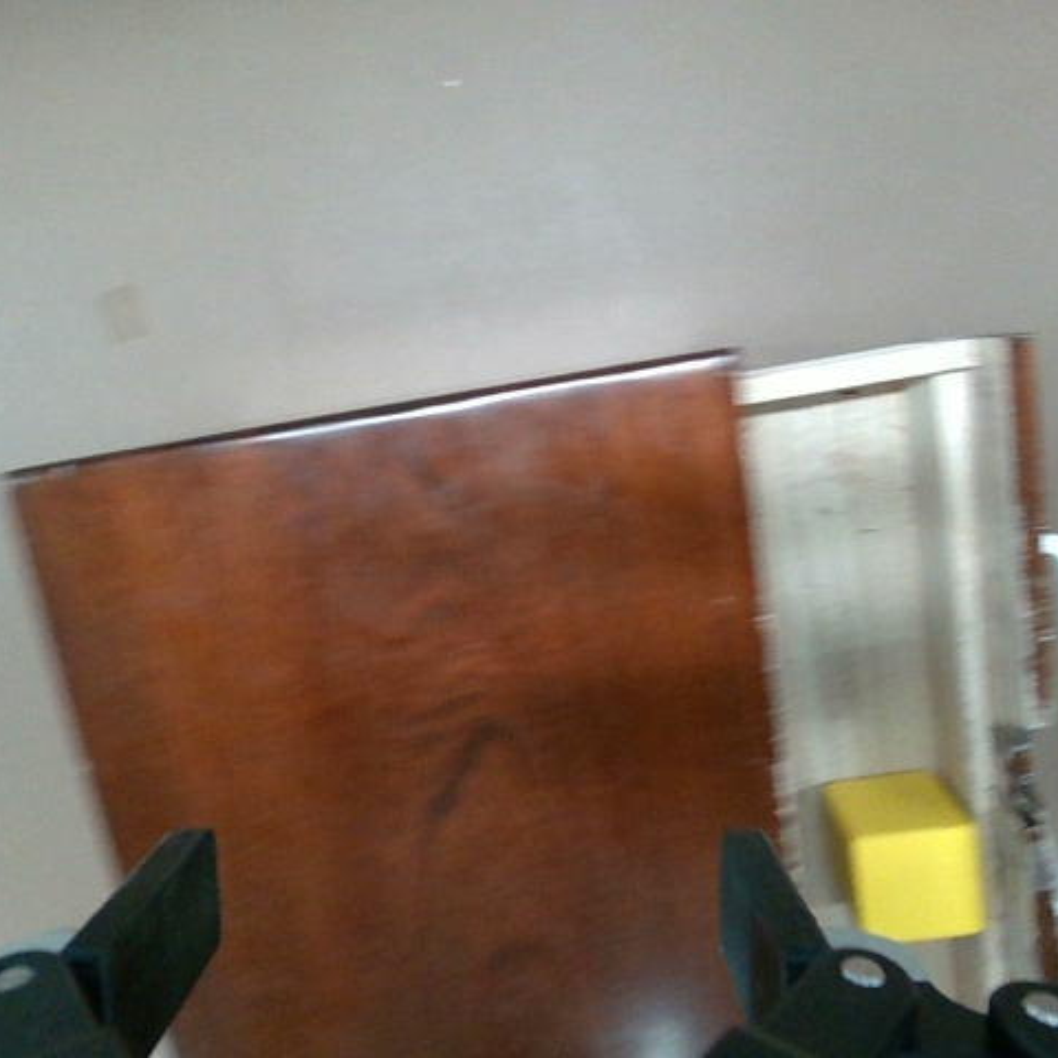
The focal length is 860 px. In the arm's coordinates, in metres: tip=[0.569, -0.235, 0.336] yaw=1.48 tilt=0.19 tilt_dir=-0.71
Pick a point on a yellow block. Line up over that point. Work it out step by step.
Yellow block: at (902, 851)
Spot straight below the gripper: (534, 628)
Offset right in the picture ~ 0.142 m
Offset up in the picture ~ -0.106 m
Picture right, in the arm's axes = (cos(yaw), sin(yaw)) = (cos(1.48), sin(1.48)) = (0.091, 0.996)
Picture up, in the arm's axes = (-sin(yaw), cos(yaw)) = (-0.996, 0.091)
Move = offset right * picture right + offset up * picture up = 0.142 * (0.091, 0.996) + (-0.106) * (-0.996, 0.091) = (0.118, 0.132) m
New position = tip + move = (0.569, -0.235) + (0.118, 0.132) = (0.687, -0.103) m
Length of the move = sqrt(0.118**2 + 0.132**2) = 0.177 m
Lined up to begin with (within 0.02 m)? 0.177 >= 0.02, so no
